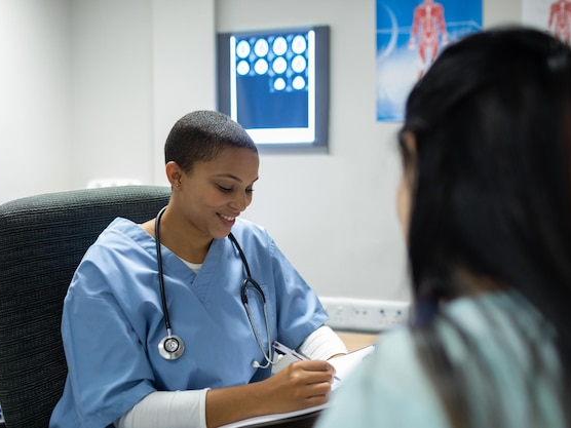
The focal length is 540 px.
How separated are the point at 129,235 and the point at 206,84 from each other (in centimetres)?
118

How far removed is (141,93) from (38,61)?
422 millimetres

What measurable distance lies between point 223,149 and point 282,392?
1.66ft

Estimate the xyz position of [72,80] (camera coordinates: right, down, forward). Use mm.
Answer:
(-951, -596, 2433)

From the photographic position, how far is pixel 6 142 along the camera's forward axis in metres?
2.07

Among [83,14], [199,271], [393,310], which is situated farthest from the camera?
[83,14]

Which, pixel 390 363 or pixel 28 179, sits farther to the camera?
pixel 28 179

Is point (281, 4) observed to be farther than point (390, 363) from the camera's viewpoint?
Yes

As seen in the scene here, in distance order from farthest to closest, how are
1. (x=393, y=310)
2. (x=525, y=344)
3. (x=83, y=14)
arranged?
(x=83, y=14) > (x=393, y=310) > (x=525, y=344)

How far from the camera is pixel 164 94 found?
7.39 feet

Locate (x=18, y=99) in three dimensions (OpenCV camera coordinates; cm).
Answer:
(-104, -45, 213)

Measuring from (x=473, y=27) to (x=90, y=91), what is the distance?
1617 millimetres

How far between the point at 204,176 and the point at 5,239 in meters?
0.40

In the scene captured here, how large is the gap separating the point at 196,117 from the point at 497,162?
877mm

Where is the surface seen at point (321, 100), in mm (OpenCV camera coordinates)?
(139, -434, 2065)

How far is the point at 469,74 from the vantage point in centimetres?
42

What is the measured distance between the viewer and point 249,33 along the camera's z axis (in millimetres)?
2154

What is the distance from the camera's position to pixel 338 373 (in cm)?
110

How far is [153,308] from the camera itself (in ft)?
3.46

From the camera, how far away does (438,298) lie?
1.39 ft

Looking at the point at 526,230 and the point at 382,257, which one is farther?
the point at 382,257

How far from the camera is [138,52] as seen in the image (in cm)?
234

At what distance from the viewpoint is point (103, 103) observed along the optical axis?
2.40 m
